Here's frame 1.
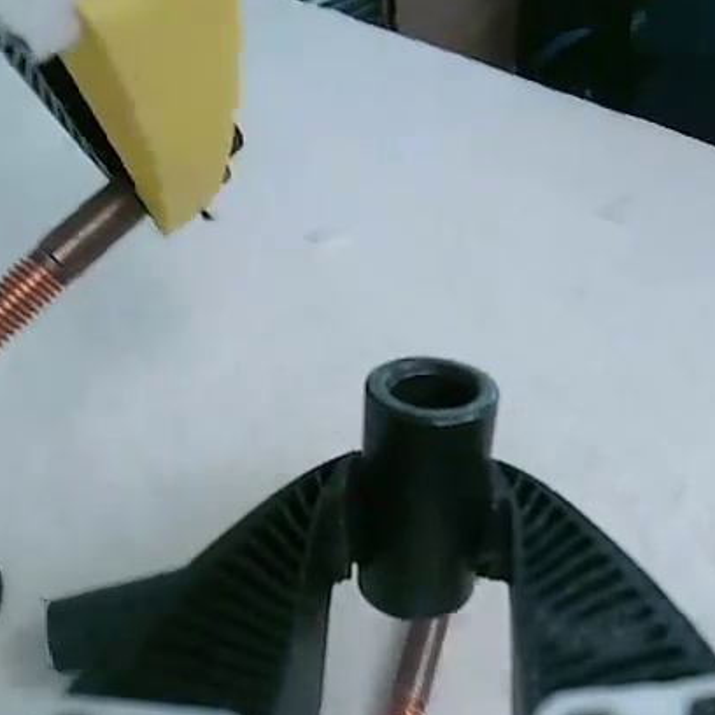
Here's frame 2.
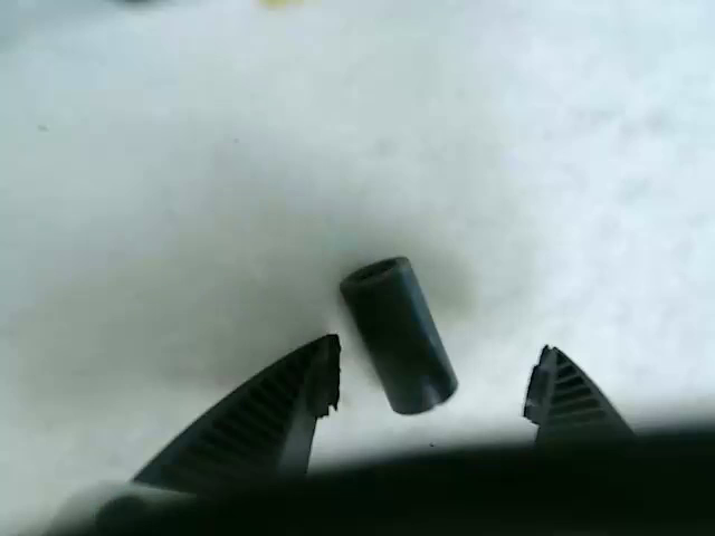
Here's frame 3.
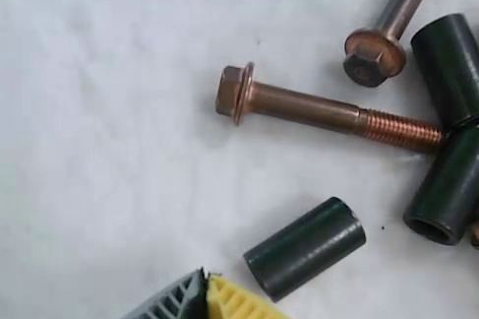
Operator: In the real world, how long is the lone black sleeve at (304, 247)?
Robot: I'd guess 4 cm.
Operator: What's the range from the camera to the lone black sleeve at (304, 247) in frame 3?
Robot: Estimated at 14 cm.
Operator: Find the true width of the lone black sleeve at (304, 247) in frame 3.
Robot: 2 cm or so.
